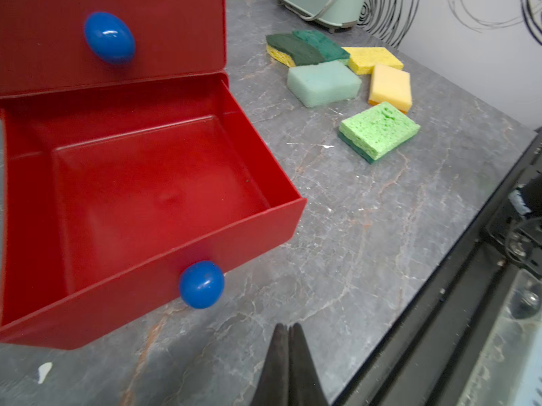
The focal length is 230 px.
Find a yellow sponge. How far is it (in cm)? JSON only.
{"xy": [365, 56], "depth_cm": 47.9}
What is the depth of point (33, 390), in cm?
14.6
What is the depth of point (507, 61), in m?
0.47
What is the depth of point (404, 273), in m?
0.24
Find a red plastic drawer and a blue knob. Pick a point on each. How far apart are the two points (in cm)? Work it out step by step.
Red plastic drawer: at (148, 184), depth ≈ 24.1 cm
Blue knob: at (109, 38), depth ≈ 16.3 cm
Gap in the image plane ≈ 9.4 cm
Depth gap = 24.1 - 16.3 = 7.8 cm
Total distance = √(gap in the image plane² + depth gap²) = √(9.4² + 7.8²) = 12.2 cm
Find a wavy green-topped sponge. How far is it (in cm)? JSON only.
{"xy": [378, 129], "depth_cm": 33.5}
